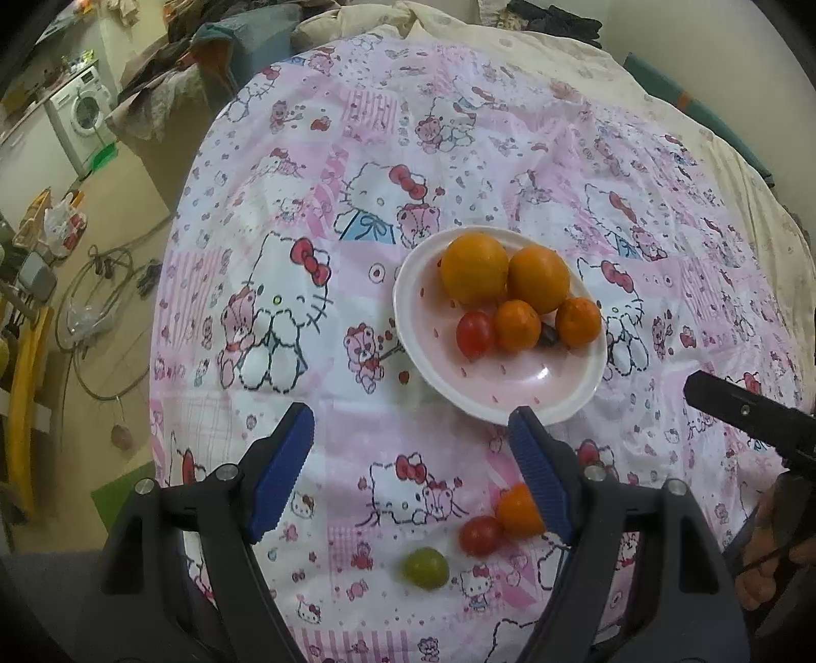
Prompt: If you slide a card upward over the picture from the bottom, which of the red tomato at pixel <474, 330> or the green fruit at pixel <426, 569> disappears sooner? Format: JSON
Response: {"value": "the green fruit"}

Prompt: Cutting a taut straight cable from the camera to each object, which object, the red tomato at pixel <474, 330> or the green fruit at pixel <426, 569>, gets the longer cable? Format: JSON
Response: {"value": "the red tomato"}

Prompt: Which of the green fruit at pixel <426, 569> or the red tomato at pixel <474, 330> could a straight wire from the camera reach using the shorter length? Format: JSON
Response: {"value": "the green fruit"}

